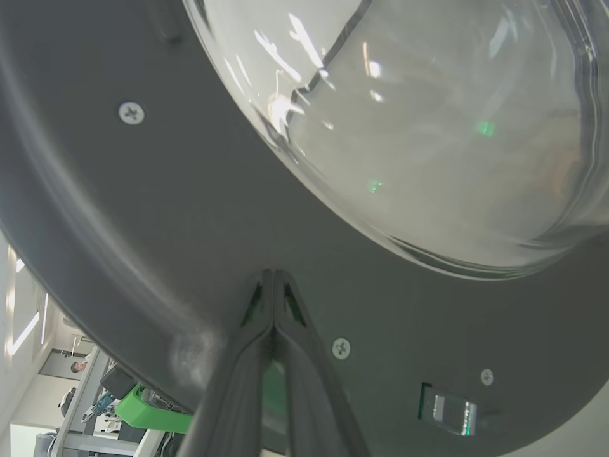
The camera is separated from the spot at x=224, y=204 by 5.1 inches.
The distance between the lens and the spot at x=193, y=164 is 5.0 inches.
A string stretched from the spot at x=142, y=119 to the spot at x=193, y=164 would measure 1.1 inches.
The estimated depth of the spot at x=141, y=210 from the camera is 4.7 inches.
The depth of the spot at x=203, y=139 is 5.1 inches.
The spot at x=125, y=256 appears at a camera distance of 4.4 inches.
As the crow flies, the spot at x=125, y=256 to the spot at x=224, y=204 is 1.7 inches.
